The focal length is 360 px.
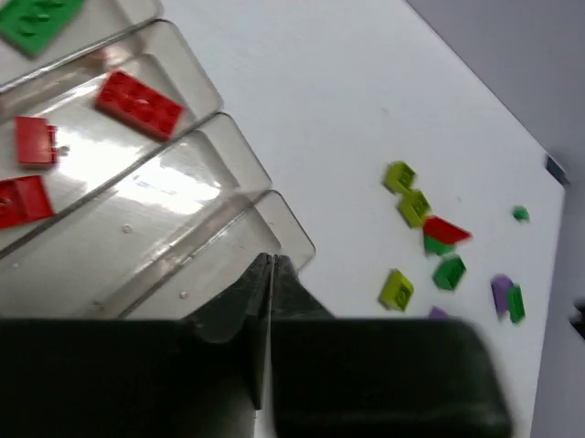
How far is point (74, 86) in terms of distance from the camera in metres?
0.287

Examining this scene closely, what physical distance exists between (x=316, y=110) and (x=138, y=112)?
207 millimetres

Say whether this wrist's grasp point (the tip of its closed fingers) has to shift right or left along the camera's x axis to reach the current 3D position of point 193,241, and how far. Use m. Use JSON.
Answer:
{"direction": "left", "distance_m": 0.082}

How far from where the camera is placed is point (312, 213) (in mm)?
418

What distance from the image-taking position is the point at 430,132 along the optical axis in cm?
53.9

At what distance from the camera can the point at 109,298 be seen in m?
0.301

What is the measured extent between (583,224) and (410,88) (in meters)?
0.613

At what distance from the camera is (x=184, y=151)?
0.336m

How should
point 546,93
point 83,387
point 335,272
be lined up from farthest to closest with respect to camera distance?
point 546,93, point 335,272, point 83,387

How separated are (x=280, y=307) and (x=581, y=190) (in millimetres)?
1030

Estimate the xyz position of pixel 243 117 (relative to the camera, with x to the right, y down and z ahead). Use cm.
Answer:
(-4.4, -10.9, 37.1)

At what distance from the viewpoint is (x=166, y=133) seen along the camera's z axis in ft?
1.005

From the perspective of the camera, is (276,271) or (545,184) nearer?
(276,271)

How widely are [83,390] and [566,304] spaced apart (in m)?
0.995

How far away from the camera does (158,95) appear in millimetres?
300

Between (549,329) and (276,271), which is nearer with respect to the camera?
(276,271)

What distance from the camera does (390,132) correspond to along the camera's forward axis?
49.1cm

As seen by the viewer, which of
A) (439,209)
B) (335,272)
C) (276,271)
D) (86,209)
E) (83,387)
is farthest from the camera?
(439,209)

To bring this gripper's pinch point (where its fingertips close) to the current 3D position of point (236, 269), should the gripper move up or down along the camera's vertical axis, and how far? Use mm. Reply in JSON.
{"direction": "down", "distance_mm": 31}

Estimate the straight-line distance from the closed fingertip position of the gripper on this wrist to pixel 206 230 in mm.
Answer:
211

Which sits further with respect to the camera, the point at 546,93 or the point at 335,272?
the point at 546,93

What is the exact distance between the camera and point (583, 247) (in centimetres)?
79.3

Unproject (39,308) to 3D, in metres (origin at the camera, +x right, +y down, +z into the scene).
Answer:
(-0.190, 0.067, 0.274)

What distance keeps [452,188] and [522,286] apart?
29.7 centimetres

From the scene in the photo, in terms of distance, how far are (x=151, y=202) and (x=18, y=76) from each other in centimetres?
13.4

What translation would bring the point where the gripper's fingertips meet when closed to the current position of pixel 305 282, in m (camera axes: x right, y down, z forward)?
(0.028, 0.052, 0.263)

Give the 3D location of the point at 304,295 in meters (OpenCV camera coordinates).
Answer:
(0.005, 0.020, 0.098)
